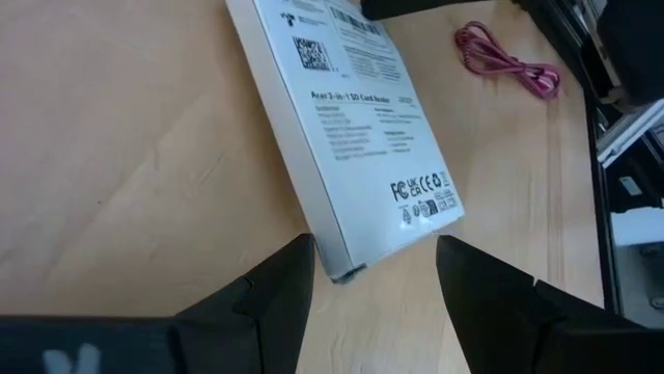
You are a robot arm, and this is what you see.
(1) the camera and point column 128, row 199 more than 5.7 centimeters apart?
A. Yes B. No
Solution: A.
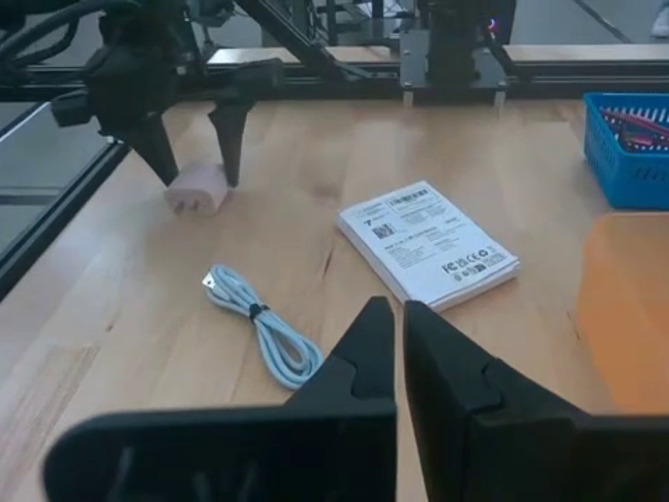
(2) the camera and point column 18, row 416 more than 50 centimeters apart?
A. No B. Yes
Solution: A.
